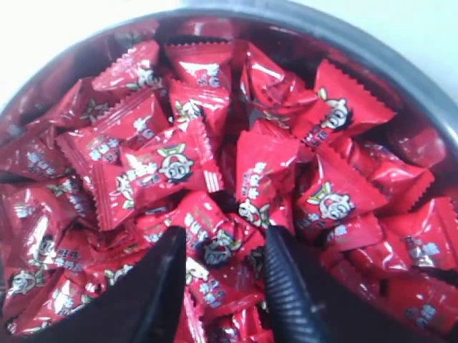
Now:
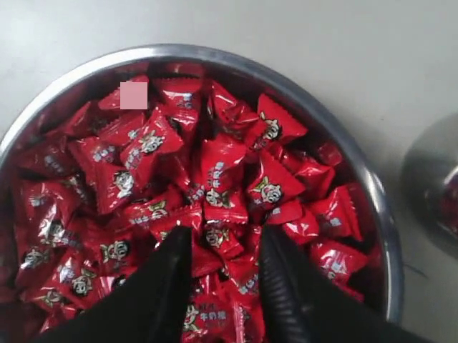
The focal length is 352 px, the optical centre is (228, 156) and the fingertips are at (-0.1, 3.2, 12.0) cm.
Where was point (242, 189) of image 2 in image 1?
[291, 200]
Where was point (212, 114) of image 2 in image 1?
[248, 94]
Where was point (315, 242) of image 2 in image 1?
[400, 277]
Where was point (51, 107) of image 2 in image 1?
[33, 88]
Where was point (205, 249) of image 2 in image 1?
[239, 277]
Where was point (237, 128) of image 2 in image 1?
[285, 114]
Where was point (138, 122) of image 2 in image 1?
[147, 108]
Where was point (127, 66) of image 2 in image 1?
[130, 28]
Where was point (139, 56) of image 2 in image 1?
[145, 11]
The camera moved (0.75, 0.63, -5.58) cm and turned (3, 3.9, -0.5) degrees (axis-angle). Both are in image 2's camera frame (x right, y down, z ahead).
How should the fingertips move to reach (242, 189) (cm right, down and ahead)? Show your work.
In image 1: (291, 200)
Lens distortion: small
Corrected for the turn = (291, 200) rotated by (-3, -3.9, 0.5) degrees = (266, 219)
Parallax in y = 219 - 189 = 30 px
Pixels from centre = 219 - 156 = 63 px
Depth = (focal length · move down - pixels from centre · move ahead) / parallax = (352 · 0.63 - 63 · (-5.58)) / 30 = (221.76 - (-351.54)) / 30 = 573.3 / 30 = 19.1 cm
Right of the camera = (x - centre x) · depth / focal length = (242 - 228) · 19.1 / 352 = 0.8 cm
Down from the camera = (y - centre y) · depth / focal length = (189 - 156) · 19.1 / 352 = 1.8 cm
From the fingertips = (right, down, depth) - fingertips = (0.8, 1.8, 19.1) - (-0.1, 3.2, 12.0) = (0.9, -1.4, 7.1) cm
Is that point where the fingertips would close? no
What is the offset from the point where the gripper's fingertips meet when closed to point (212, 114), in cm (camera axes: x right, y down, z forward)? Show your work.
In image 1: (248, 94)
Lens distortion: small
Corrected for the turn = (248, 94) rotated by (-3, -3.9, 0.5) degrees = (224, 113)
Parallax in x = 224 - 212 = 12 px
Pixels from centre = 224 - 228 = -4 px
Depth = (focal length · move right - pixels from centre · move ahead) / parallax = (352 · 0.75 - (-4) · (-5.58)) / 12 = (264 - 22.32) / 12 = 241.68 / 12 = 20.1 cm
Right of the camera = (x - centre x) · depth / focal length = (212 - 228) · 20.1 / 352 = -0.9 cm
Down from the camera = (y - centre y) · depth / focal length = (114 - 156) · 20.1 / 352 = -2.4 cm
From the fingertips = (right, down, depth) - fingertips = (-0.9, -2.4, 20.1) - (-0.1, 3.2, 12.0) = (-0.8, -5.6, 8.1) cm
Is that point where the fingertips would close? no
